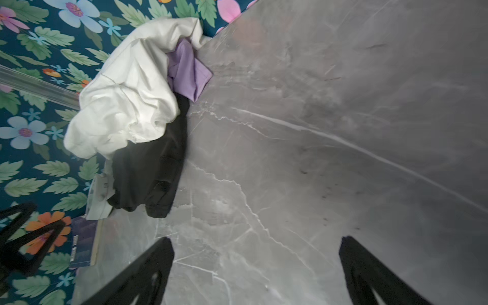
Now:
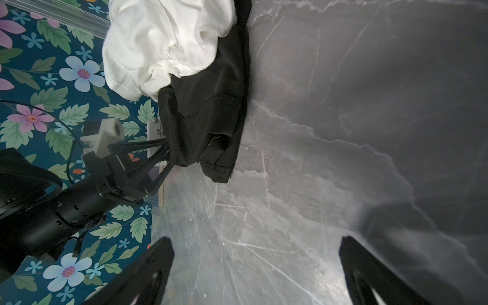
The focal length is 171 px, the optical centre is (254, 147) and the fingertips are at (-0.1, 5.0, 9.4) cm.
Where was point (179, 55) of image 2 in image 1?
[138, 129]
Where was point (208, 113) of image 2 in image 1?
[155, 167]
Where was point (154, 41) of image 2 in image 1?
[119, 119]
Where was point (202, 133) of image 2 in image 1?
[150, 181]
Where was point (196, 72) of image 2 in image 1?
[149, 141]
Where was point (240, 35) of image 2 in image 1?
[180, 122]
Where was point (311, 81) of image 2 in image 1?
[214, 151]
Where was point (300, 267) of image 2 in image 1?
[207, 257]
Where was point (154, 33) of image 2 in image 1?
[120, 115]
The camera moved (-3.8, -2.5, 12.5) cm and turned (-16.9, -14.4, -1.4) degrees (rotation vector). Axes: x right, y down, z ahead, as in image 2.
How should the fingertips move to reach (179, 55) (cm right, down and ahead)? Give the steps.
Same point in image 1: (138, 129)
Lens distortion: small, but non-square pixels can throw off triangulation
Depth by eye ~ 21.5 cm
Right of the camera ~ -9.5 cm
Down from the camera ~ -11.0 cm
From the fingertips = (right, down, depth) - fingertips = (-9.5, -11.0, 21.5) - (-0.1, 5.0, 9.4) = (-9.4, -16.0, 12.1) cm
Between the fingers? no
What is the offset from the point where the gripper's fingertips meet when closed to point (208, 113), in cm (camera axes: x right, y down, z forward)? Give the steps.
Same point in image 1: (155, 167)
Lens distortion: small
With the camera's turn undone = (155, 167) rotated by (16.9, 14.4, 1.4) degrees = (206, 115)
Disparity in x = 206 - 208 = -2 px, too small to triangulate
Depth by eye ~ 16.7 cm
Right of the camera = (x - centre x) * depth / focal length = (208 - 254) * 16.7 / 171 = -4.5 cm
Down from the camera = (y - centre y) * depth / focal length = (113 - 147) * 16.7 / 171 = -3.3 cm
From the fingertips = (right, down, depth) - fingertips = (-4.5, -3.3, 16.7) - (-0.1, 5.0, 9.4) = (-4.4, -8.3, 7.3) cm
Between the fingers? no
